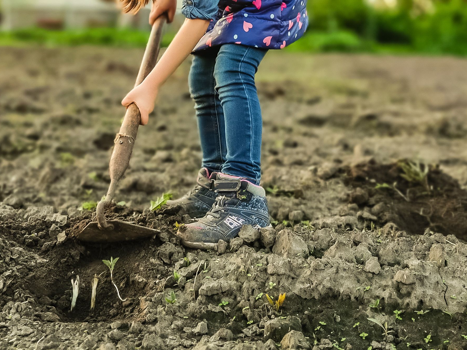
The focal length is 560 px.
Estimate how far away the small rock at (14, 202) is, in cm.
328.7
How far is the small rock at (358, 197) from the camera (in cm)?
329.1
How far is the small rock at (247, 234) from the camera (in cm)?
245.3
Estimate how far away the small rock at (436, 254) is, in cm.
233.6
